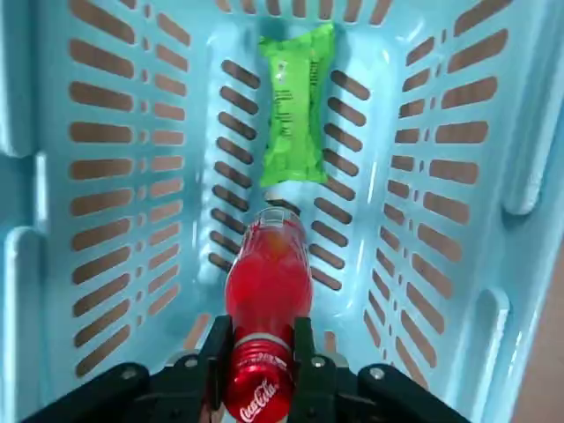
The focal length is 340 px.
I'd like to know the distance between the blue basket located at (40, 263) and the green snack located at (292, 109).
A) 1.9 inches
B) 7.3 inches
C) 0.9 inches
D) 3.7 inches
B
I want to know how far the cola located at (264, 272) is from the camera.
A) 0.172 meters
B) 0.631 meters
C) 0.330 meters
A
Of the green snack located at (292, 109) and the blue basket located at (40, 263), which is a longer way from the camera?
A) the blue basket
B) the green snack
B
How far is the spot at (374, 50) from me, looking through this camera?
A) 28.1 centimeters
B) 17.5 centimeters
A
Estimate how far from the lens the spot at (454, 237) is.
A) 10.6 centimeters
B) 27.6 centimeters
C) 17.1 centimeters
C
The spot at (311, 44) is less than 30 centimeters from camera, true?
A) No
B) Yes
B
